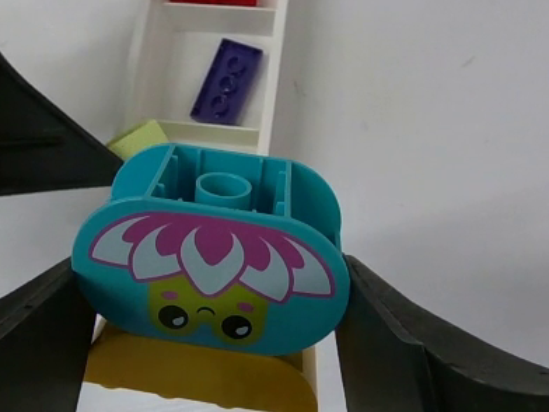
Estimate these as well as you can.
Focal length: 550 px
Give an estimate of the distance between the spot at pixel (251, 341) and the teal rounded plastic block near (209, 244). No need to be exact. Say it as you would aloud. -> Three centimetres
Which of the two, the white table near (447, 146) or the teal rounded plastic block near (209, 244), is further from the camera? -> The white table
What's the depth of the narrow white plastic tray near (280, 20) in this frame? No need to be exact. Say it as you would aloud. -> Thirty-five centimetres
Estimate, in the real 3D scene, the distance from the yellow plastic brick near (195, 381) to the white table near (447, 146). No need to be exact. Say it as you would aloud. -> Thirty centimetres
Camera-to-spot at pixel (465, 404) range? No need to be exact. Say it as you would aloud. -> Six centimetres
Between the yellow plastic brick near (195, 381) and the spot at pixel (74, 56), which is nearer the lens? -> The yellow plastic brick near (195, 381)
